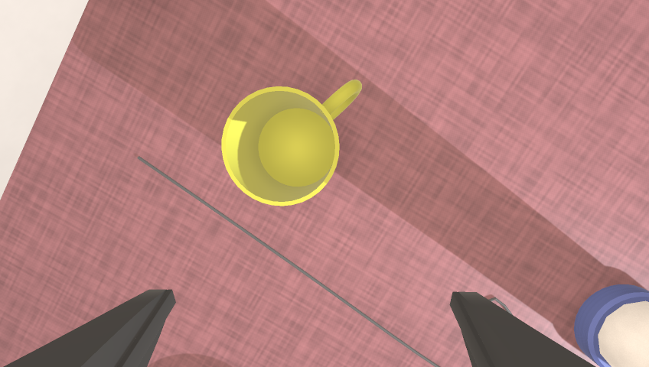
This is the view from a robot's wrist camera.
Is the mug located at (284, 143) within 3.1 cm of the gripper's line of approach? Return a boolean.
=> false
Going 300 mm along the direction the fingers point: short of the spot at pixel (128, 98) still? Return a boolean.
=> false
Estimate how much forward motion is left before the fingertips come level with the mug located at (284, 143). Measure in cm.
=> Roughly 22.0 cm ahead of the tips.
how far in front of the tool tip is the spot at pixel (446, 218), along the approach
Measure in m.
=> About 0.197 m along the axis.
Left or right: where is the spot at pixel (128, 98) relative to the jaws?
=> Easy: left.
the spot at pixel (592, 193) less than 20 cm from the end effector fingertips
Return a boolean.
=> false
